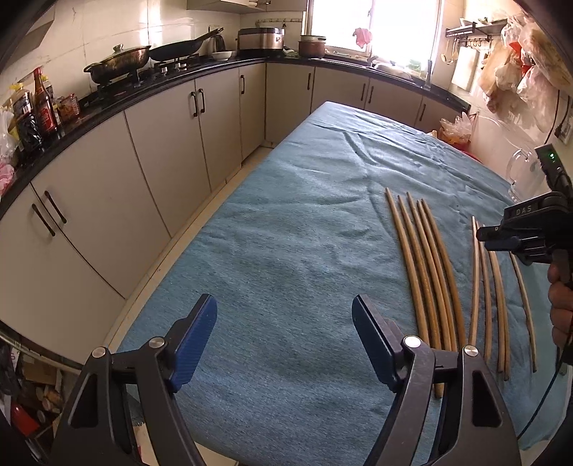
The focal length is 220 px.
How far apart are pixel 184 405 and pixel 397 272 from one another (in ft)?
0.686

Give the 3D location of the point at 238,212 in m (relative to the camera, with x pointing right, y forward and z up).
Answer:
(-0.047, 0.219, 0.027)

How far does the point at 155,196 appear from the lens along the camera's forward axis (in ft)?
2.680

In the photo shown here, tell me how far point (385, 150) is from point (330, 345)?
1.154ft

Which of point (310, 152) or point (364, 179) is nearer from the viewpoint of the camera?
point (364, 179)

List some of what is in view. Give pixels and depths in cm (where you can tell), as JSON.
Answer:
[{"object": "stove", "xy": [161, 68], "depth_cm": 66.0}, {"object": "bright window", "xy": [372, 25]}, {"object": "black counter", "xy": [108, 110]}, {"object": "blue cloth", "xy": [286, 251], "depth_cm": 19.4}]

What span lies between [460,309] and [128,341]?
29.7 cm

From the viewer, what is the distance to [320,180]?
0.880ft

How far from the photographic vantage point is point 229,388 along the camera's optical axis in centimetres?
11.9

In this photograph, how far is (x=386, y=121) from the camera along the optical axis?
0.476 m

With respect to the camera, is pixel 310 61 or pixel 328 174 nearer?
pixel 328 174

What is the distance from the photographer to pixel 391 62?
3.515ft

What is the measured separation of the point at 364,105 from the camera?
3.970ft

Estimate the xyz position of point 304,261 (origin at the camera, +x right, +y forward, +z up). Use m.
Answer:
(0.017, 0.188, -0.019)

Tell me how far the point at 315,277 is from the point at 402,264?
0.092 m

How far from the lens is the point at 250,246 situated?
19.4 cm

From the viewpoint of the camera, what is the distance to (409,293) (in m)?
0.174

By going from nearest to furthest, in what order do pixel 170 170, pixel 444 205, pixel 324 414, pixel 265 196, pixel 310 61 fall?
pixel 324 414, pixel 265 196, pixel 444 205, pixel 170 170, pixel 310 61
